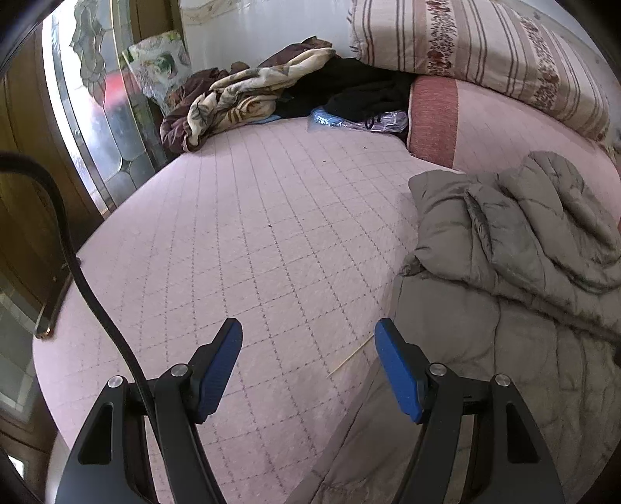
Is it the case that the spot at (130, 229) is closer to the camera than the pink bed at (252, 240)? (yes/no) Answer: no
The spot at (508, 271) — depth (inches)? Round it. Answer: 6
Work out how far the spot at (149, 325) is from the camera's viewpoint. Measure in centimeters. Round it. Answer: 21
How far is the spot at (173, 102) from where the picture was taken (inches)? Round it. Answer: 24
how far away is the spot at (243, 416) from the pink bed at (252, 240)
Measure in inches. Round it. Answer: 8
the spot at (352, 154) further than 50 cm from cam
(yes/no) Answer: no
